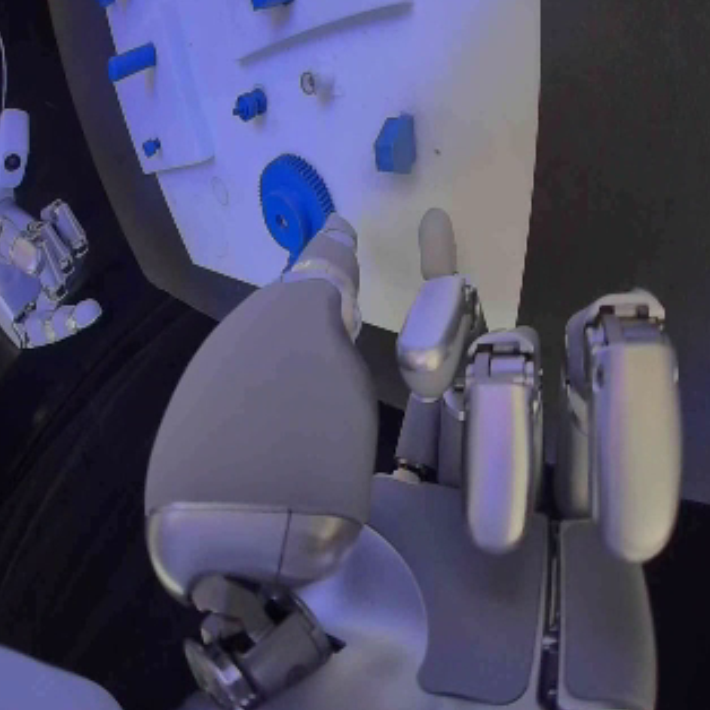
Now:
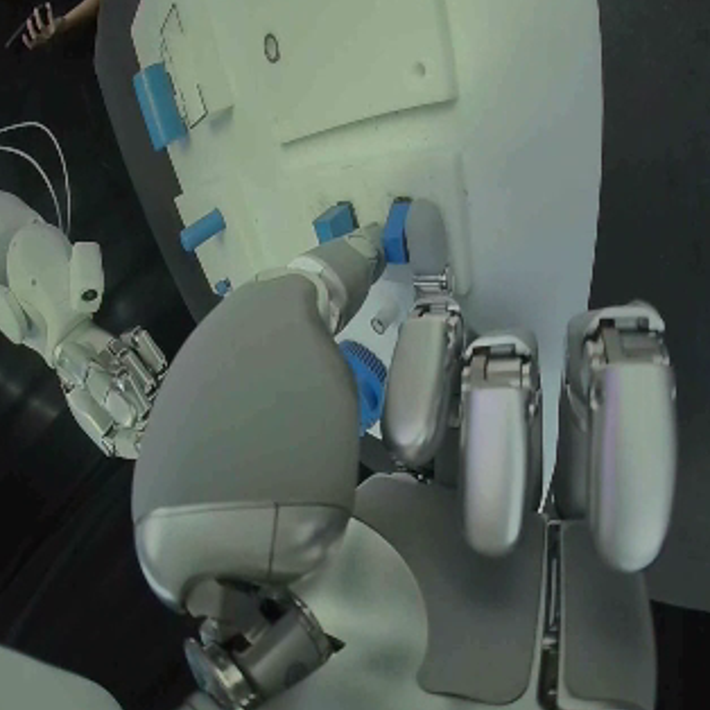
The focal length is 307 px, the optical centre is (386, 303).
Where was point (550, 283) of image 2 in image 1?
out of view
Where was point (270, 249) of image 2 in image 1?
[201, 75]
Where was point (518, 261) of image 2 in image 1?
out of view
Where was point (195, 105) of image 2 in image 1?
out of view
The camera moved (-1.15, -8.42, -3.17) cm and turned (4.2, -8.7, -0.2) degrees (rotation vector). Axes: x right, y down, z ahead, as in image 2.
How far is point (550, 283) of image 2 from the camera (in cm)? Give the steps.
In image 1: out of view, so can't triangulate
Depth ≈ 11.7 cm
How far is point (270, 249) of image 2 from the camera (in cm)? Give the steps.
In image 1: (201, 75)
Lens distortion: too large to triangulate
Depth ≈ 23.3 cm
